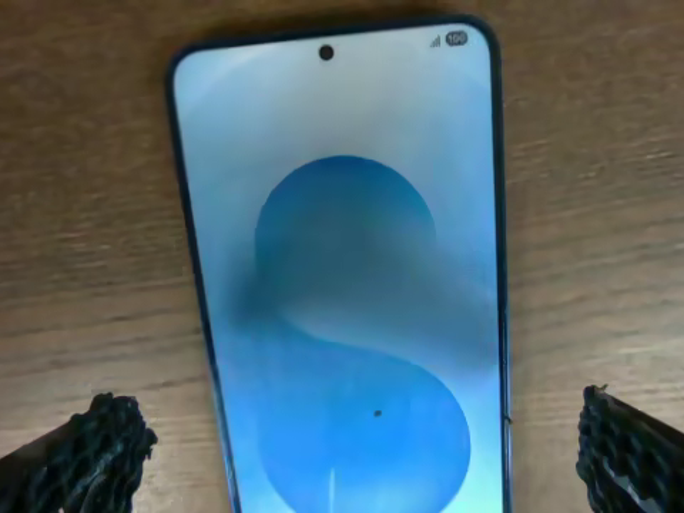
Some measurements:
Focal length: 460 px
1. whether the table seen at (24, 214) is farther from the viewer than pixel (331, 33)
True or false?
True
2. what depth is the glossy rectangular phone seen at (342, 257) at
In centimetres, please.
11.4cm
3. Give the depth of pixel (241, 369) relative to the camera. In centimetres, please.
12.2cm
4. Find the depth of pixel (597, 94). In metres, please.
0.110m
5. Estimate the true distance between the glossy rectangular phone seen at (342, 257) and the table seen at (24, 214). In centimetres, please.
8.8cm
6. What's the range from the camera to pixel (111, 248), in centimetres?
12.9cm
